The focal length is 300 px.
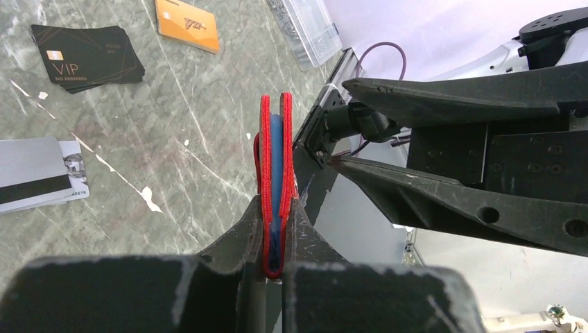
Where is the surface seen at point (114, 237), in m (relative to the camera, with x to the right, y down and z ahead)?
(-0.174, 0.067, 0.290)

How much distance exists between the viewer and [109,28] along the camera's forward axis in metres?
0.317

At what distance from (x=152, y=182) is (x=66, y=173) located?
0.080m

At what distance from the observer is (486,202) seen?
14.3 centimetres

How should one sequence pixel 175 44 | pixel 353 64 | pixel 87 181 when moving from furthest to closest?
pixel 353 64 > pixel 175 44 > pixel 87 181

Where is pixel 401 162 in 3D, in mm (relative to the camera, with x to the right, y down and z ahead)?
(341, -18, 945)

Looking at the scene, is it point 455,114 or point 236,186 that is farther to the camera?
point 236,186

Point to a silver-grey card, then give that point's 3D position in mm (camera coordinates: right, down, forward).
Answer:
(31, 181), at (-217, 11, 245)

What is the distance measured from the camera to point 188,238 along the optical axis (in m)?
0.350

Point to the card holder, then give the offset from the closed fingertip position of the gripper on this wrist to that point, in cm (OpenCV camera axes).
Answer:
[274,139], offset (-0.1, -2.9, -2.7)

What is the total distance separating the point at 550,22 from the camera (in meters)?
0.403

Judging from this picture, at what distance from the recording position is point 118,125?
310 mm

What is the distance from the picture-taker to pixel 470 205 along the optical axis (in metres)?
0.143

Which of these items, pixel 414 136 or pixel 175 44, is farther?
pixel 175 44

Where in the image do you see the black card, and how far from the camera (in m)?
[86,55], 0.292 m

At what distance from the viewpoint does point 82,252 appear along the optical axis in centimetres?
26.7

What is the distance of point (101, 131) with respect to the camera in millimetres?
296

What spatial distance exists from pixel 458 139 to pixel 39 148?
1.078 ft

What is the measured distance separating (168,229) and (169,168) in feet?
0.230

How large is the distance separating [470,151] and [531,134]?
1.20 inches
